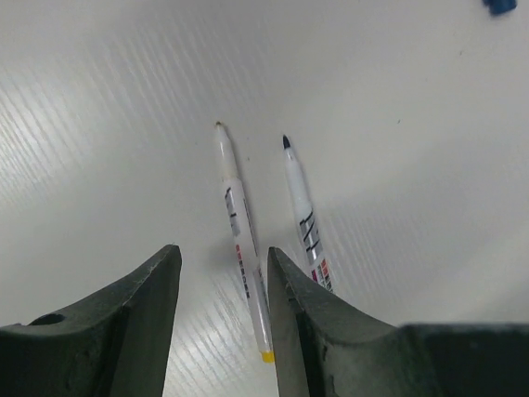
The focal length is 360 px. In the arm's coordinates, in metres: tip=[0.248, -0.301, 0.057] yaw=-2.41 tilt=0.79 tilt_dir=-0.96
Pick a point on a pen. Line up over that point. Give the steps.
Pen: pixel (246, 254)
Where the gripper would land: (233, 240)
Offset right in the picture ≈ 0.007 m
Offset up in the picture ≈ -0.007 m
Picture right, in the arm's axes = (cos(yaw), sin(yaw)) = (cos(-2.41), sin(-2.41)) = (-0.744, -0.668)
Picture up, in the arm's axes = (-sin(yaw), cos(yaw)) = (0.668, -0.744)
Move = offset right · picture right + offset up · picture up = 0.007 · (-0.744, -0.668) + (-0.007) · (0.668, -0.744) = (-0.010, 0.001) m
Target = tip + move = (0.248, -0.301) + (-0.010, 0.001) = (0.238, -0.300) m
Distance to move = √((-0.010)² + 0.001²) = 0.010 m
Lined up before the move (within 0.02 m)? 0.010 < 0.02, so yes
